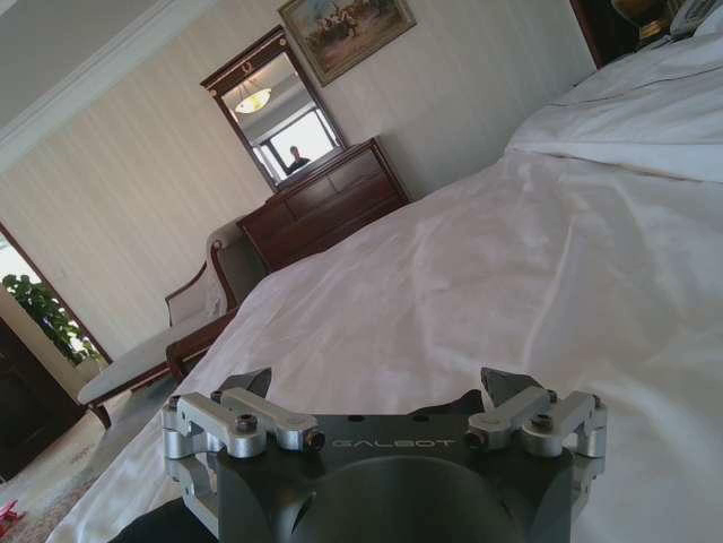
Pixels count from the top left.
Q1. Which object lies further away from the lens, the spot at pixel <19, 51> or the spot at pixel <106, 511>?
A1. spot at pixel <19, 51>

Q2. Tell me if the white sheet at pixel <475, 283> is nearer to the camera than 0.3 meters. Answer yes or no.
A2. no

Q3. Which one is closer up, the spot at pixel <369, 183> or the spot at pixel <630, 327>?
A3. spot at pixel <630, 327>

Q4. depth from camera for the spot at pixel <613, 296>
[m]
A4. 0.46

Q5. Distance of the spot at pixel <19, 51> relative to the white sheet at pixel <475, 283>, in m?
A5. 3.44

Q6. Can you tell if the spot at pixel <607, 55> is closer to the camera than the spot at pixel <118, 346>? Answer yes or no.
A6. yes

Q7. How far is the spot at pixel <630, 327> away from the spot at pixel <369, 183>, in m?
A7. 2.72

